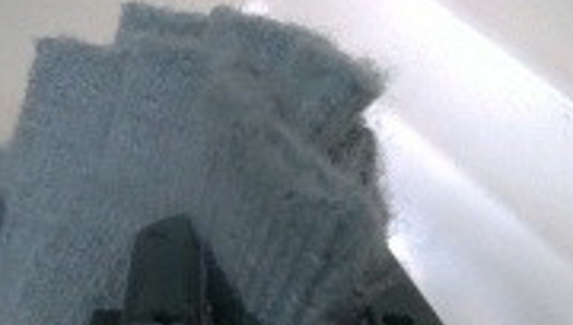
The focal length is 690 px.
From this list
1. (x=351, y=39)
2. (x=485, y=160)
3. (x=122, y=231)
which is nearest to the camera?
(x=122, y=231)

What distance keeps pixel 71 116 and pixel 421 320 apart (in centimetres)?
7.5

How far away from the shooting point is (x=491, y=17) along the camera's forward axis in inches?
9.93

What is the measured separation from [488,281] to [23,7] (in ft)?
0.524

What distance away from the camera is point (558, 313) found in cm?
21.6

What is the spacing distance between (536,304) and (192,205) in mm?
151

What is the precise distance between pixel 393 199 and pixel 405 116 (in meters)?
0.031

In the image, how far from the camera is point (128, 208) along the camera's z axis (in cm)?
11.0

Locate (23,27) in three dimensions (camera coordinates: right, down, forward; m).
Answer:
(-0.075, -0.039, 0.195)

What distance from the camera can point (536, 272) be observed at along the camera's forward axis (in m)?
0.222

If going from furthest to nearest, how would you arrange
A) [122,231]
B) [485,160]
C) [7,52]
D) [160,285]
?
[485,160] > [7,52] > [122,231] > [160,285]

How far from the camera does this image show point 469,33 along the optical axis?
0.848 feet

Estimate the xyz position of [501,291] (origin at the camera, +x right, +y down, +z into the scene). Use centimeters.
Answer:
(6.4, 4.0, 21.9)

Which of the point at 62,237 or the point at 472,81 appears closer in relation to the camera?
the point at 62,237

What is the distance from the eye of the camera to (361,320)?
8.2 centimetres

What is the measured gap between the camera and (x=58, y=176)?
119 millimetres

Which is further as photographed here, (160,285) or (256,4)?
(256,4)

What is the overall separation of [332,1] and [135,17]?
14.2 cm

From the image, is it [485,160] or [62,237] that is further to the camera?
[485,160]

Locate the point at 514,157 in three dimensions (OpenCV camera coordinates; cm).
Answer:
(7.2, -0.1, 23.8)

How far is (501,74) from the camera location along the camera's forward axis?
0.824 feet

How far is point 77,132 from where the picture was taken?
0.398 ft

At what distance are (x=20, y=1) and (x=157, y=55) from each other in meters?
0.090
